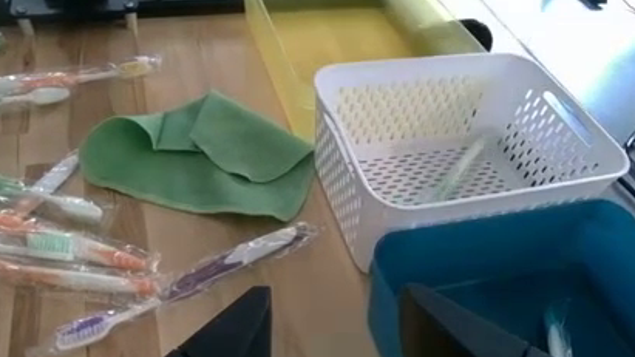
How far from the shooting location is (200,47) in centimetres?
53.2

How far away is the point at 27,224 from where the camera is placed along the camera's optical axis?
0.34 meters

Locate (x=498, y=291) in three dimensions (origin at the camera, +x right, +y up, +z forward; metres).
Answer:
(0.128, -0.080, 0.356)

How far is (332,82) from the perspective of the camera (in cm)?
38.7

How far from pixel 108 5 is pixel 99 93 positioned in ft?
0.42

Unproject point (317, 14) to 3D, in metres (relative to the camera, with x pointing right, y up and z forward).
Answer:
(-0.001, 0.191, 0.604)

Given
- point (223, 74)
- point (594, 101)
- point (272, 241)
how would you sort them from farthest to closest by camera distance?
point (594, 101), point (223, 74), point (272, 241)

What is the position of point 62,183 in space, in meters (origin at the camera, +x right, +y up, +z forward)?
(-0.195, -0.003, 0.374)

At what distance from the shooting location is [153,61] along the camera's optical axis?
504 millimetres

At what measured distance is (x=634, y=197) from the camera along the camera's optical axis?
5.684ft

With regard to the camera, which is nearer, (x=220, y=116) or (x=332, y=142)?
(x=332, y=142)

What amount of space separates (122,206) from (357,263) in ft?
0.59

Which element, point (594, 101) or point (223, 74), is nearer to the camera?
point (223, 74)

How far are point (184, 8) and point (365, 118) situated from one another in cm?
27.7

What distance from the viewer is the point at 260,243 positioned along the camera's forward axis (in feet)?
1.17

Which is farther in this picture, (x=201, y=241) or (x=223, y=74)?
(x=223, y=74)

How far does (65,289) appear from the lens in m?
0.31

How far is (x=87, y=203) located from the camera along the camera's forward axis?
1.161 feet

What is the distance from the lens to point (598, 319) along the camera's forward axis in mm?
350

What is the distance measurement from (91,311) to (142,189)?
0.11 meters

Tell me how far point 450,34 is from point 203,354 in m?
0.50

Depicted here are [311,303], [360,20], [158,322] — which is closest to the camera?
[158,322]

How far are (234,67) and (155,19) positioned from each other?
0.12 meters
